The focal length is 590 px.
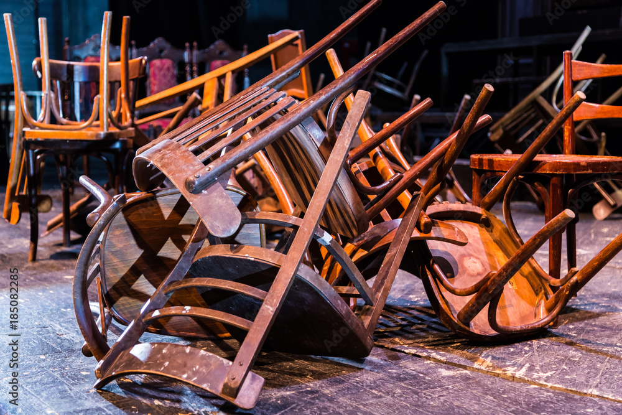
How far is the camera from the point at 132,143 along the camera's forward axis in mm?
3127

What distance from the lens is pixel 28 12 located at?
771cm

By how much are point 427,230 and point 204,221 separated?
0.76 meters

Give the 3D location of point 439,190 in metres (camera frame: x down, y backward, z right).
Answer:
(-0.06, -1.96, 0.43)

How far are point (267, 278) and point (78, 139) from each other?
1.76 metres

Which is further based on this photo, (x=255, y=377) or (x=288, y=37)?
(x=288, y=37)

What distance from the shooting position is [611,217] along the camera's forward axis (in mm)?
4602

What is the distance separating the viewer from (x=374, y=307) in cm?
169

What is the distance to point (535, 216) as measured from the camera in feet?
15.1

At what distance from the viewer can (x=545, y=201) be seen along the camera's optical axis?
2.08m

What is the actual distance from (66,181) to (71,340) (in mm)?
1604

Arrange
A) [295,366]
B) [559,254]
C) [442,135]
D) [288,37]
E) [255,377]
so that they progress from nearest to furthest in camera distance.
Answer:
1. [255,377]
2. [295,366]
3. [559,254]
4. [288,37]
5. [442,135]

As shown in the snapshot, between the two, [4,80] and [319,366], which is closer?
[319,366]

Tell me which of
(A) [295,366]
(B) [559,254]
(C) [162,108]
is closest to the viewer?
(A) [295,366]

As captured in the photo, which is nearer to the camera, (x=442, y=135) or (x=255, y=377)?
(x=255, y=377)

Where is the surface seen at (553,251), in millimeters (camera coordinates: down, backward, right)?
(160, -2180, 892)

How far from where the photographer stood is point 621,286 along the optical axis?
8.50 feet

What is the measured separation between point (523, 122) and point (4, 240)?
392cm

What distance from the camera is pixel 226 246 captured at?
60.6 inches

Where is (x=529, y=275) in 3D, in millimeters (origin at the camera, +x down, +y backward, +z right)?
(234, -2021, 744)

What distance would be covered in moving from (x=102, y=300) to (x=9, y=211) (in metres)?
1.83

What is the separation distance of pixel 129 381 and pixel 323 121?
6.69 ft

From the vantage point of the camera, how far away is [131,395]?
1.51 m
